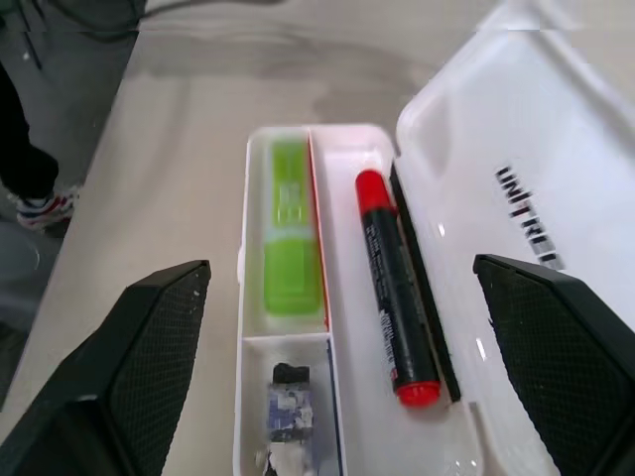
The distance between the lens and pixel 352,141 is 23.6 cm.
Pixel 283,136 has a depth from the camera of 23.1 cm.
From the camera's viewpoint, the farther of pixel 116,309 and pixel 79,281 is pixel 79,281.
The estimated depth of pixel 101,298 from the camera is 19.2 cm.
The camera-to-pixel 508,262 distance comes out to 9.1 cm.
